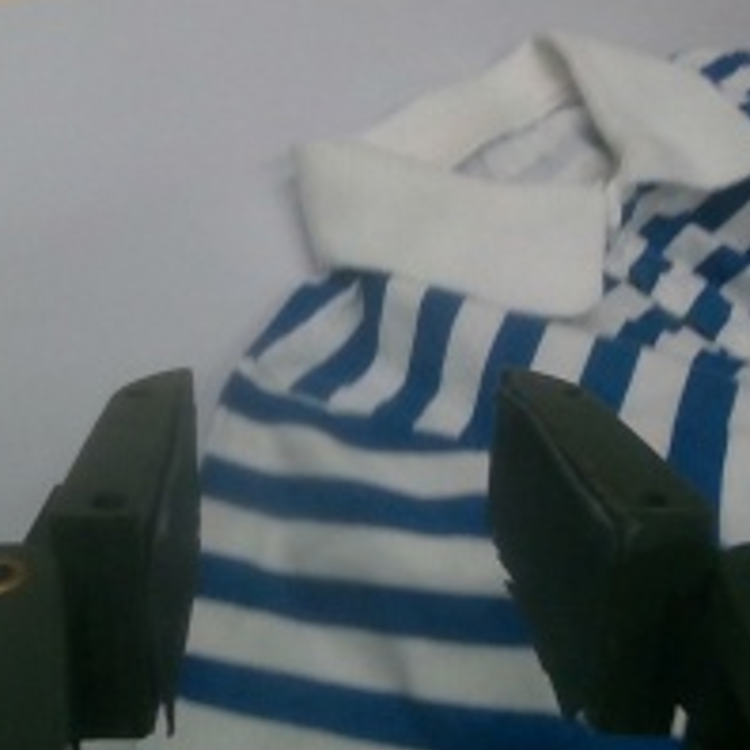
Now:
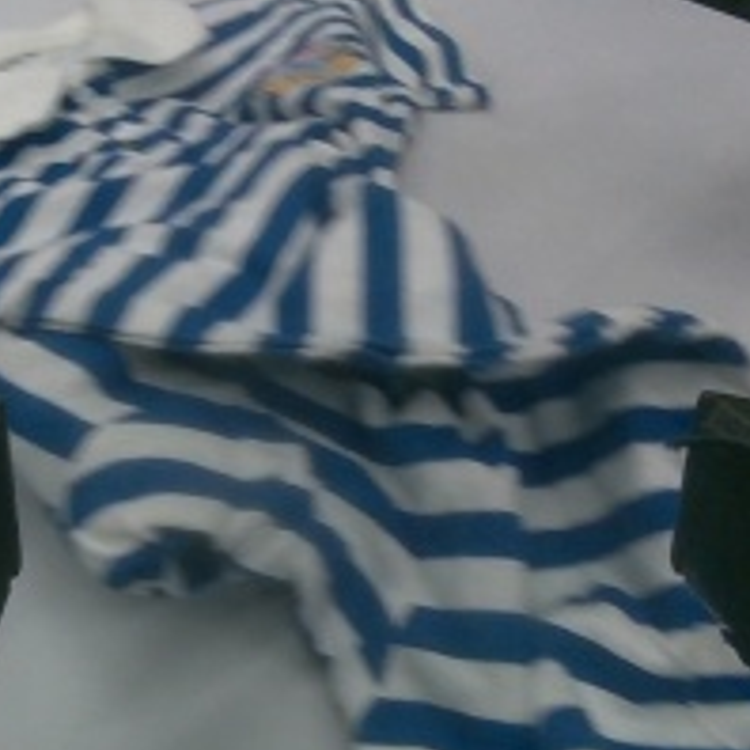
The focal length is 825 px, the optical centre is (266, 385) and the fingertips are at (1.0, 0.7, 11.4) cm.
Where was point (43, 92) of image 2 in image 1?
[589, 240]
